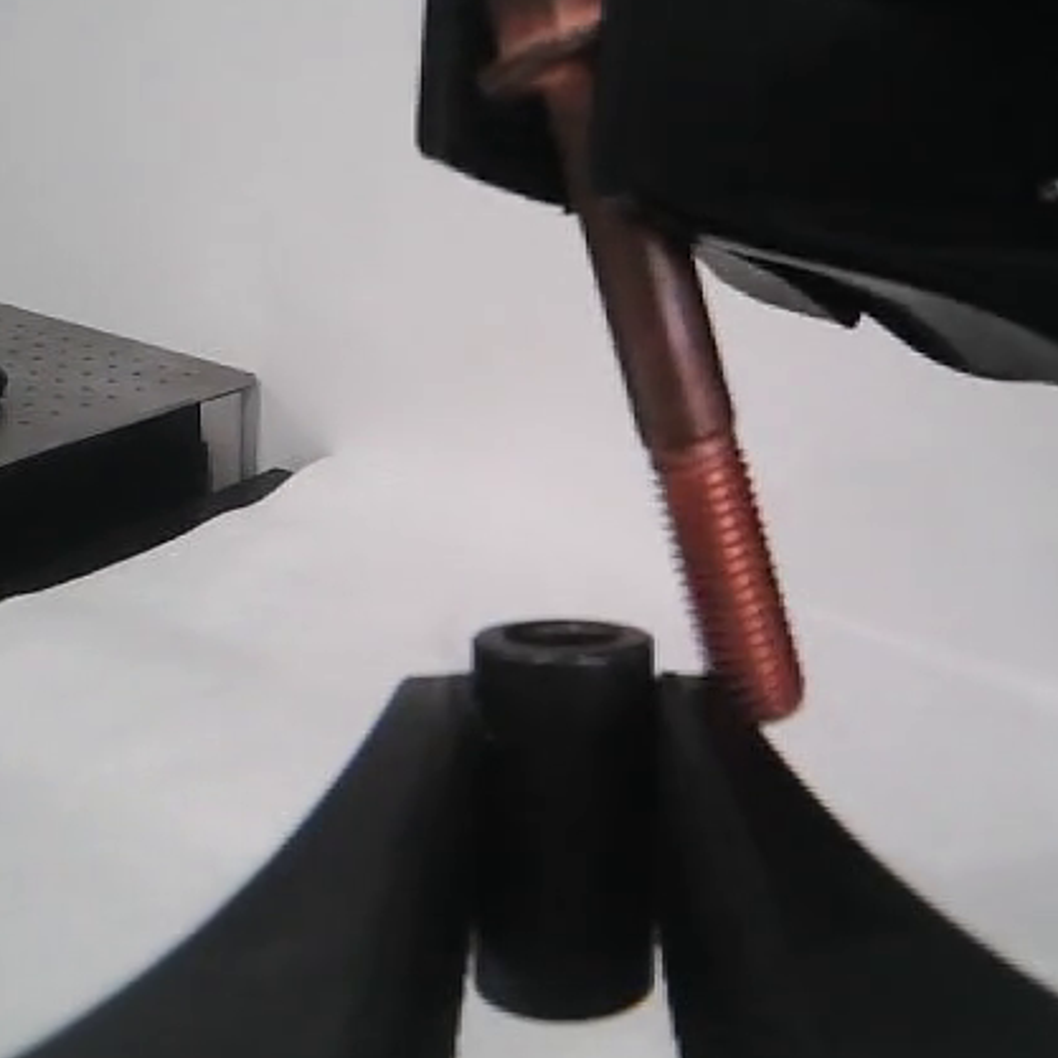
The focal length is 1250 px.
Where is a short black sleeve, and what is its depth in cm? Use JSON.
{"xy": [564, 825], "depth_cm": 10.8}
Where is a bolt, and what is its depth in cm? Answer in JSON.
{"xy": [678, 422], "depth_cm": 12.5}
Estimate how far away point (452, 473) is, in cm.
85.3
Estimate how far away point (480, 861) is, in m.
0.112
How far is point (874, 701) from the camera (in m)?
0.671
